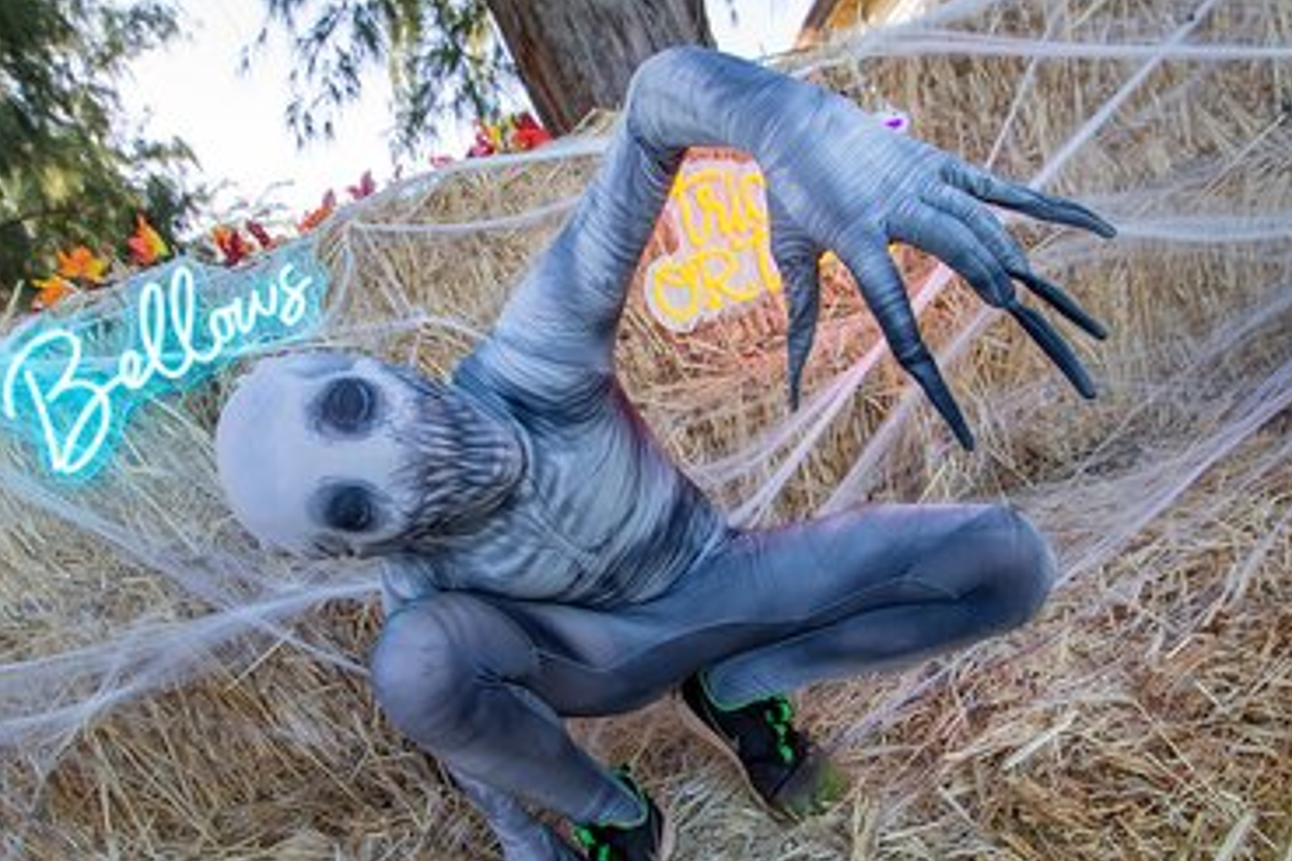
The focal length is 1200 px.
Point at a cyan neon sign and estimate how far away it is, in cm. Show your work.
Location: (152, 351)
Edge pixels: (12, 421), (316, 264)
Apparent size = √((316 − 12)² + (421 − 264)²) = 342 px
Physical size ≈ 48.7 cm
Distance = focal length × physical size / apparent size = 1200 × 48.7 / 342 = 170.9 cm
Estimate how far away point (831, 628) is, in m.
1.16
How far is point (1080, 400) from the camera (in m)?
1.79
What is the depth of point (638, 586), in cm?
114.2
